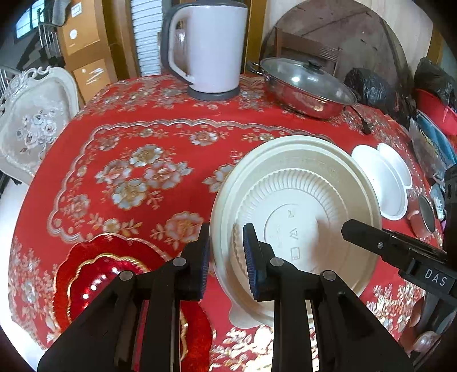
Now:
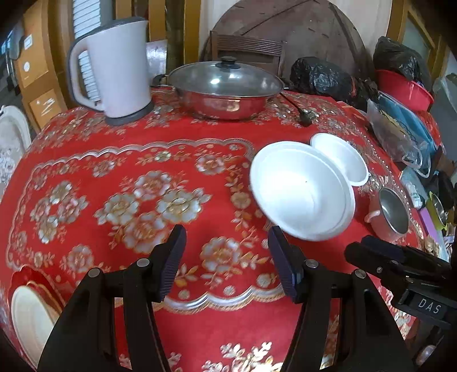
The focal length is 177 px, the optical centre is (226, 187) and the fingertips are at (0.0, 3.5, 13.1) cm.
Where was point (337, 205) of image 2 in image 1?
[395, 200]
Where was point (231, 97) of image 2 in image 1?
[319, 97]
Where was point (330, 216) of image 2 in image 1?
[391, 207]
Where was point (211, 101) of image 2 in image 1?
[302, 97]
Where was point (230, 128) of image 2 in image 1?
[315, 125]
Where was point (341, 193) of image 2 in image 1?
[398, 192]
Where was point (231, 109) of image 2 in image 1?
[317, 108]
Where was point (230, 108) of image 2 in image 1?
[316, 107]
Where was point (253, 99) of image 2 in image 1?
[334, 104]
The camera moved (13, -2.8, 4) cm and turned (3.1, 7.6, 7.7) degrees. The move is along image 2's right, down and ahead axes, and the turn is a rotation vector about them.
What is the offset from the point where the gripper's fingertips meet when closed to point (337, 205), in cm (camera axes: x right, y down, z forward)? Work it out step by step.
In image 1: (395, 200)
Lens distortion: too large to triangulate
Estimated depth ≈ 21.3 cm
Right of the camera ≈ 15.7 cm
Down from the camera ≈ 2.5 cm
From the fingertips = (right, down, depth) - fingertips = (15.7, 2.5, 21.3) - (0.0, 3.5, 13.1) = (15.7, -1.0, 8.2) cm
Is that point where the fingertips would close? no
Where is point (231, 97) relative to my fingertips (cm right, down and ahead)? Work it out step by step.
In image 1: (319, 97)
Lens distortion: too large to triangulate
Estimated depth ≈ 27.6 cm
Right of the camera ≈ 0.9 cm
Down from the camera ≈ -15.5 cm
From the fingertips = (right, down, depth) - fingertips = (0.9, -15.5, 27.6) - (0.0, 3.5, 13.1) = (0.9, -19.0, 14.5) cm
Is that point where the fingertips would close? no
